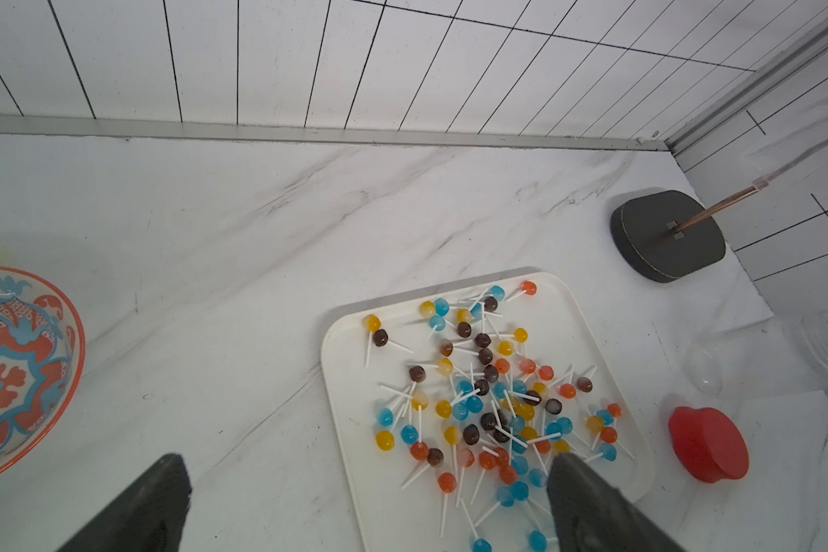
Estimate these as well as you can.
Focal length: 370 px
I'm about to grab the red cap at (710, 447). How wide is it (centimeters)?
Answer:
7.2 cm
